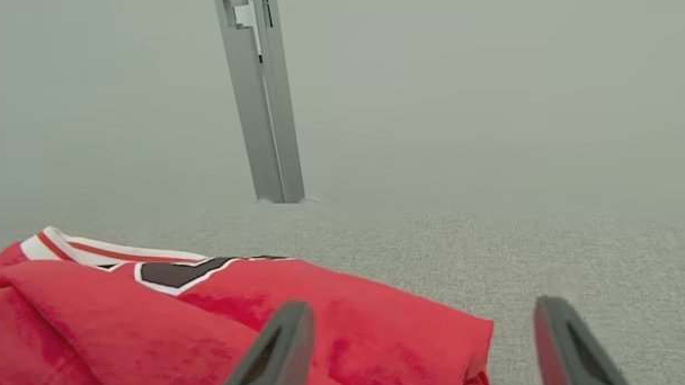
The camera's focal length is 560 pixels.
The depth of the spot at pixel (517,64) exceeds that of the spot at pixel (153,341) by 478 millimetres.
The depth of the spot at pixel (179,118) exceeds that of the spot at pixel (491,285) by 464 millimetres.
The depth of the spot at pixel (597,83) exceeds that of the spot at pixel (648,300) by 357 millimetres.
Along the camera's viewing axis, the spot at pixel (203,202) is 840 millimetres out.
